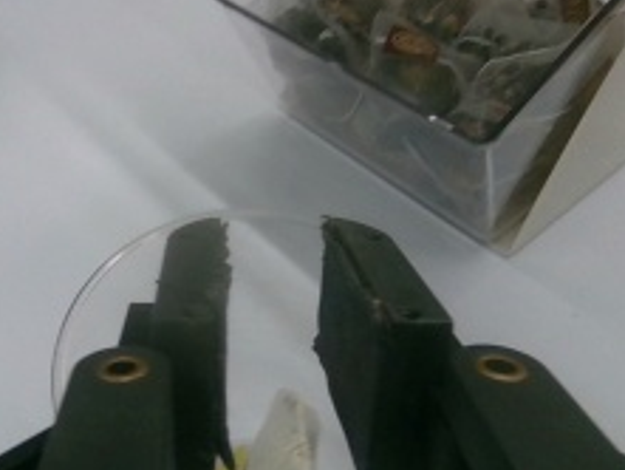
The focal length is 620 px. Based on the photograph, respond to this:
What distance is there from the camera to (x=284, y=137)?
0.303m

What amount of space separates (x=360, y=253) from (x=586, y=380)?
16.3 cm

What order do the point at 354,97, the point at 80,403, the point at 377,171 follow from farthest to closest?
1. the point at 377,171
2. the point at 354,97
3. the point at 80,403

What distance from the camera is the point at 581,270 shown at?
10.24 inches

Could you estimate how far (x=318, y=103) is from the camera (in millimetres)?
262

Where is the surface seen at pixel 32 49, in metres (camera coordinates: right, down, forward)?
(-0.166, -0.110, 0.343)

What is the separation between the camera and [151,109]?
311 millimetres

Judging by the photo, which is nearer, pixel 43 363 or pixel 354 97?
pixel 43 363

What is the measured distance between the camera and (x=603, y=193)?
0.955 ft

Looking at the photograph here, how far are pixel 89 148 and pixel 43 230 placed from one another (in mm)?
55

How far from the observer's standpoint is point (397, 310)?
3.10 inches

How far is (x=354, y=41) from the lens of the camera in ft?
0.772

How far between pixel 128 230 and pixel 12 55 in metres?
0.166

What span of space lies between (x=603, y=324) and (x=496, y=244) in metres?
0.047

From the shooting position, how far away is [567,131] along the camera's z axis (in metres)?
0.227

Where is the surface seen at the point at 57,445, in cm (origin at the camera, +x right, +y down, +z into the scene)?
(-2.4, 2.0, 5.5)
